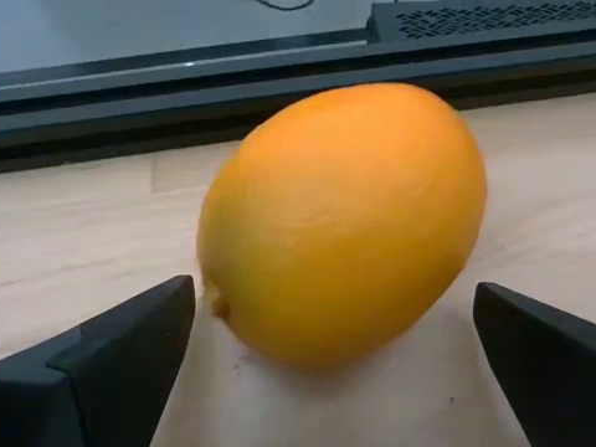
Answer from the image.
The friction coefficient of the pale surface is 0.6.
What depth would a depth sensor at the camera report for the point at (57, 241)? Answer in m. Round it. Tell me briefly.
Answer: That's 0.13 meters.
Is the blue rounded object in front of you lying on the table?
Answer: Yes, but it's yellow-orange, not blue.
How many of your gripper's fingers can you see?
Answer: Two of my gripper's fingers are visible.
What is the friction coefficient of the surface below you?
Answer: 0.6
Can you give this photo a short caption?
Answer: A yellow-orange oval object rests on a pale surface in front of a robot gripper.
Assess if the orange at pixel (344, 222) is at a larger distance from the camera than the point at (266, 381). (Y/N)
Answer: N
Which one is deeper in the image, the point at (40, 206) or the point at (533, 352)? Tell me briefly.
Answer: The point at (40, 206) sits farther back.
Any idea how far the orange at pixel (344, 222) is from the point at (533, 352)? Answer in m. Round it. Tell me briefly.
Answer: The distance is about 0.05 meters.
